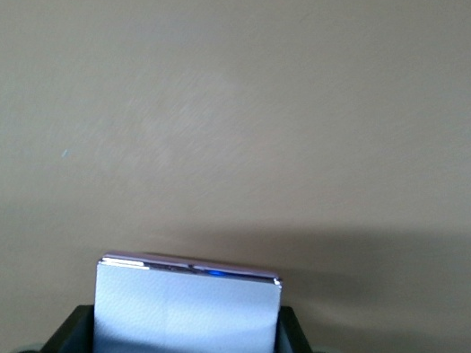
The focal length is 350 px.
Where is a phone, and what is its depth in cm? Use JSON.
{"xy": [185, 326], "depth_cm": 13.6}
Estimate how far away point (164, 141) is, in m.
0.169
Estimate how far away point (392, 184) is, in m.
0.157
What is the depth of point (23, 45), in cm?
17.8
